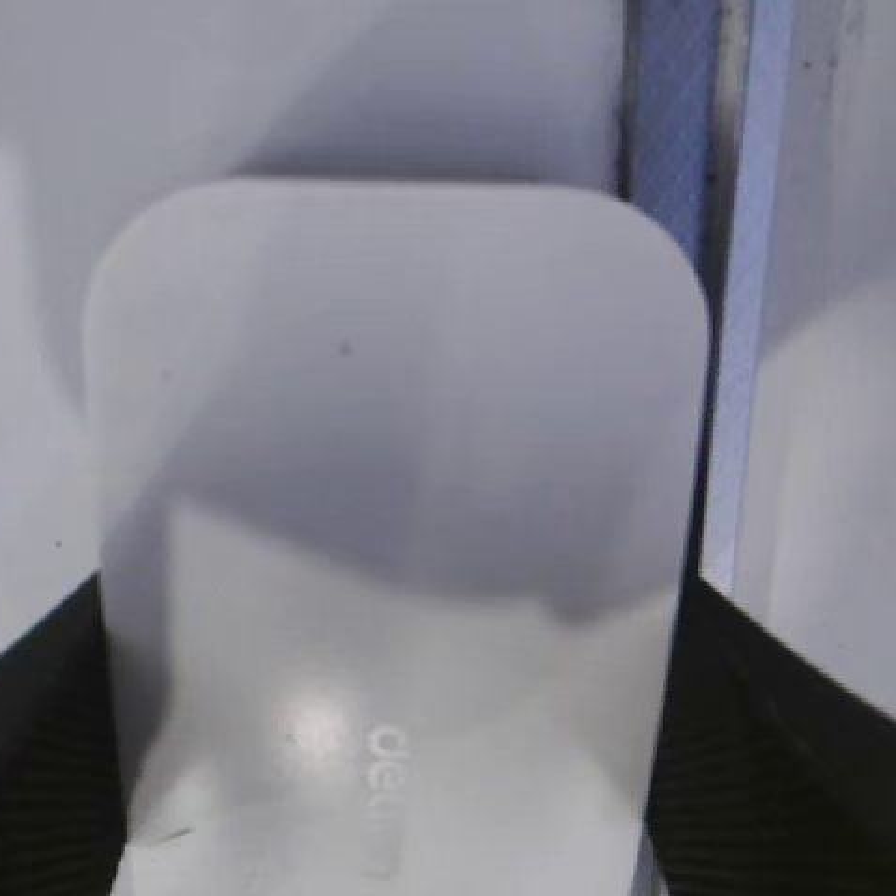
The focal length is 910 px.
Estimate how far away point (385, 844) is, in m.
0.108
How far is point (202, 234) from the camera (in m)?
0.089
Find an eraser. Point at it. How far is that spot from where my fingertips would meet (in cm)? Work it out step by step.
Where the fingertips would meet: pixel (385, 606), depth: about 12.1 cm
Eraser: pixel (392, 521), depth: about 9.6 cm
Forward = object depth - fingertip depth = 9.6 - 12.1 = -2.5 cm
Right of the fingertips: about 0.1 cm
Down from the fingertips: about -1.4 cm
Distance = sqrt(forward^2 + right^2 + down^2) = sqrt((-2.5)^2 + 0.1^2 + (-1.4)^2) = 2.9 cm
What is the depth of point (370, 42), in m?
0.105
